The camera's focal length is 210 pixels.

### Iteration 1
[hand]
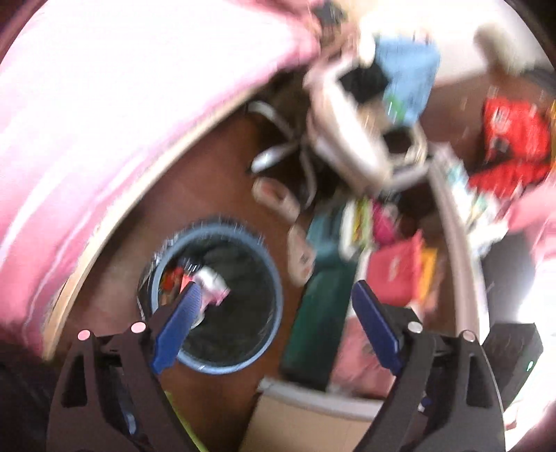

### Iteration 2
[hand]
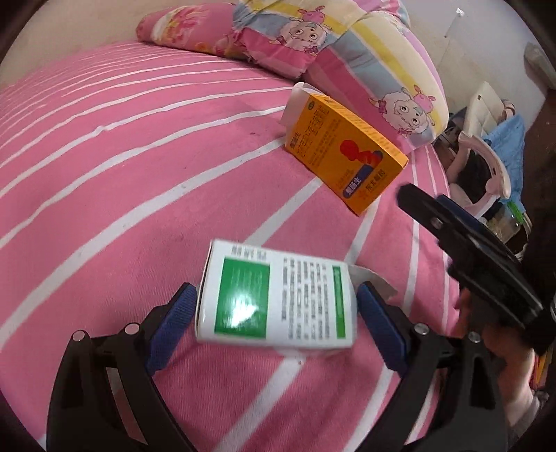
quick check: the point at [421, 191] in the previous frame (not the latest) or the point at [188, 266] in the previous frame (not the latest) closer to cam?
point at [188, 266] in the previous frame (not the latest)
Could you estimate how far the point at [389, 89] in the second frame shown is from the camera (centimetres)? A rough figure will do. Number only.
32
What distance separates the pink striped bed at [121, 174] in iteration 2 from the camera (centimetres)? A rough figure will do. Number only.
13
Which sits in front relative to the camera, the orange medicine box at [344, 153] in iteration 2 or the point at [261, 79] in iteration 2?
orange medicine box at [344, 153] in iteration 2
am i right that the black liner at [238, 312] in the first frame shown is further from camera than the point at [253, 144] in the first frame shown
no
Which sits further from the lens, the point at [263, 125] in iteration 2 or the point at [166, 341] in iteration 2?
point at [263, 125] in iteration 2
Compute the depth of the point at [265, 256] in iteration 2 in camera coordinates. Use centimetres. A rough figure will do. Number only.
9
